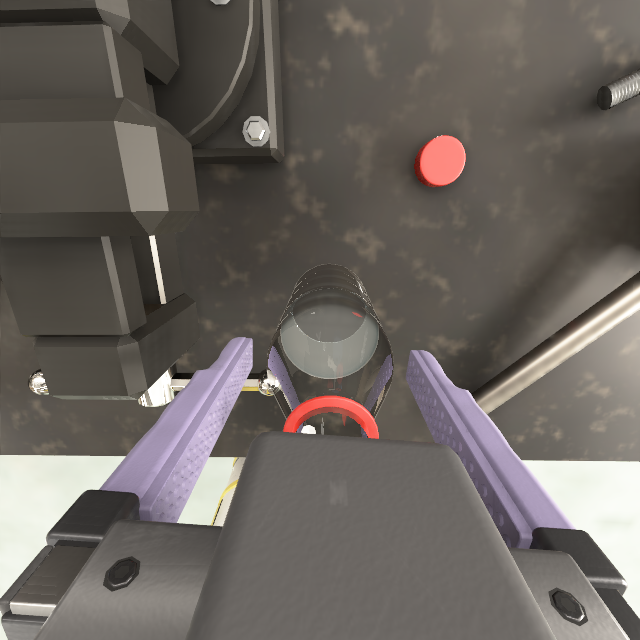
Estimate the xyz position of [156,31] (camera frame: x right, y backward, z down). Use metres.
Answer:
(-0.075, -0.146, -0.132)

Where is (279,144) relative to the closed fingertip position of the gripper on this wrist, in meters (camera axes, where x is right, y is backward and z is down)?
(-0.033, -0.050, -0.140)

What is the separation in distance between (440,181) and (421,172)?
0.61 inches

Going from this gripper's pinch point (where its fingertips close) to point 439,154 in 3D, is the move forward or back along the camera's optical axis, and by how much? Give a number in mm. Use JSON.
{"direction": "forward", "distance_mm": 61}

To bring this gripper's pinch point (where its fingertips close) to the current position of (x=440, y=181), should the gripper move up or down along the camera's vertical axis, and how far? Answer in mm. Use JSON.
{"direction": "up", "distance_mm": 122}

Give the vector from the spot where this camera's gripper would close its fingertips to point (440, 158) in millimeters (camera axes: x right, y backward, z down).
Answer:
(81, -62, -136)

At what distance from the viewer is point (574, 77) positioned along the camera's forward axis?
0.225 metres

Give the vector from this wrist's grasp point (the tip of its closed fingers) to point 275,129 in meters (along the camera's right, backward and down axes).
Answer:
(-0.034, -0.037, -0.142)

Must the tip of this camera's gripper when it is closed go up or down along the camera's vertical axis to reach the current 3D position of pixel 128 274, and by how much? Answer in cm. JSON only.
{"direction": "up", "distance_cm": 4.0}

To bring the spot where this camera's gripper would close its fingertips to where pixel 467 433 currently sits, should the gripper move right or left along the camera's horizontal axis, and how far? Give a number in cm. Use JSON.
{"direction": "right", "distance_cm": 4.2}

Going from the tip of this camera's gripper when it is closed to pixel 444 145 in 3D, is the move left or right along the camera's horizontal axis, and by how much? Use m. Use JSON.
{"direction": "right", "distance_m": 0.083}

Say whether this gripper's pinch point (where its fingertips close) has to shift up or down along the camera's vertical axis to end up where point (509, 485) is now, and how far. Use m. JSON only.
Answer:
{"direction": "down", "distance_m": 0.022}

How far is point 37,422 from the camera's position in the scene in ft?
1.091

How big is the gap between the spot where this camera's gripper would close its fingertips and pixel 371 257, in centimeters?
13.0

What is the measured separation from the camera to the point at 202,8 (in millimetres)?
166

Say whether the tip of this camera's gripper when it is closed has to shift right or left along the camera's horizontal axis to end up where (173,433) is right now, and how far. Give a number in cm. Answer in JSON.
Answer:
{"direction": "left", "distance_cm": 4.7}

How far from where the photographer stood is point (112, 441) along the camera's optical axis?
33.8 cm

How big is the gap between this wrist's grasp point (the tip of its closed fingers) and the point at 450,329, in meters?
0.165

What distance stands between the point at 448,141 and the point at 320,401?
0.215 m

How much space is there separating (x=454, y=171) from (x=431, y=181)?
0.017 m
